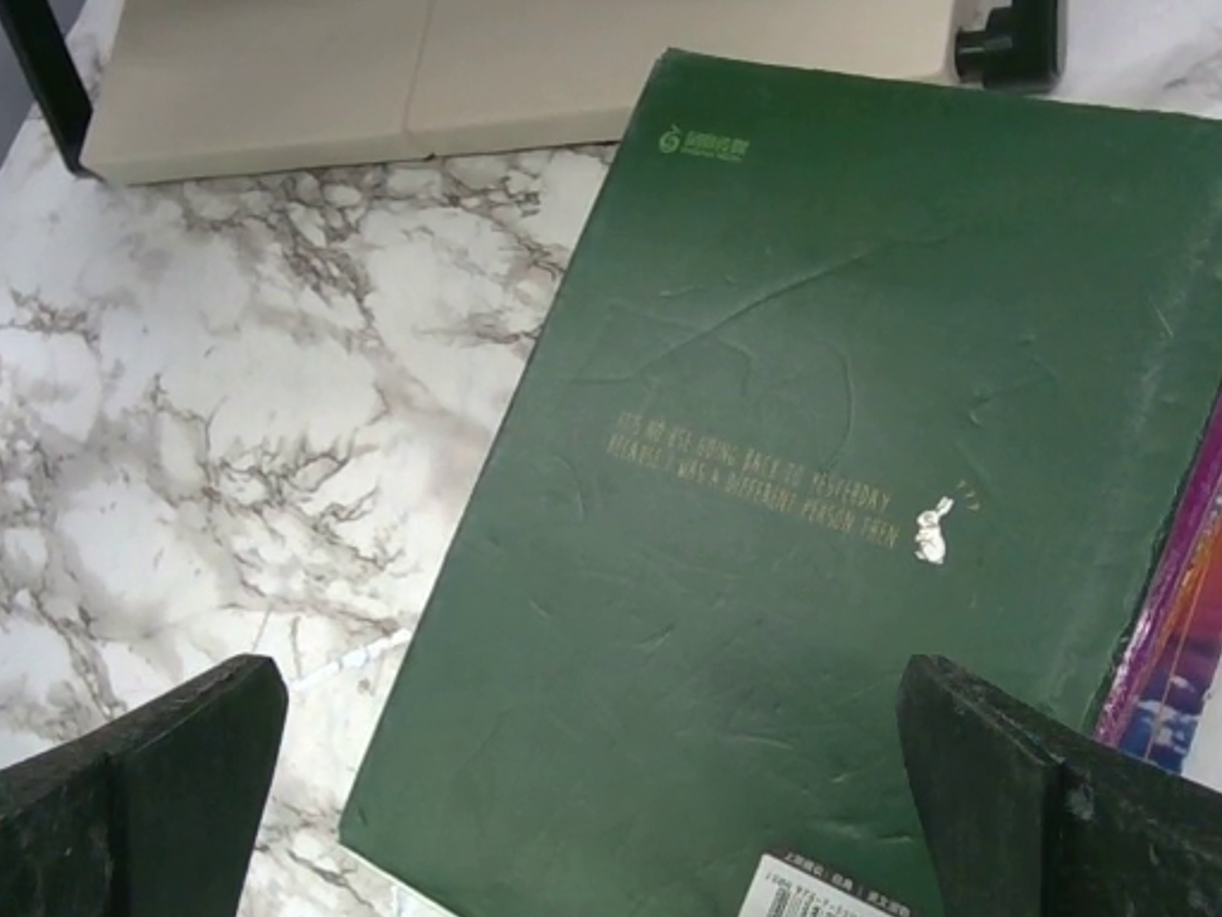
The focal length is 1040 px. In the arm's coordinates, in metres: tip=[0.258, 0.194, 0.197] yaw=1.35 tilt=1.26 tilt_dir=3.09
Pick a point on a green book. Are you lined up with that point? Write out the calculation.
Green book: pixel (858, 414)
Spot straight below the gripper: (766, 744)
Offset right in the picture ≈ 0.026 m
Offset up in the picture ≈ 0.068 m
Picture right, in the arm's axes = (cos(yaw), sin(yaw)) = (cos(1.35), sin(1.35)) = (0.219, 0.976)
Picture up, in the arm's axes = (-sin(yaw), cos(yaw)) = (-0.976, 0.219)
Move = offset right × picture right + offset up × picture up = 0.026 × (0.219, 0.976) + 0.068 × (-0.976, 0.219) = (-0.061, 0.040) m
New position = tip + move = (0.258, 0.194) + (-0.061, 0.040) = (0.197, 0.234) m
Distance to move = √((-0.061)² + 0.040²) = 0.073 m
Lined up (within 0.02 m)? 0.073 ≥ 0.02, so no
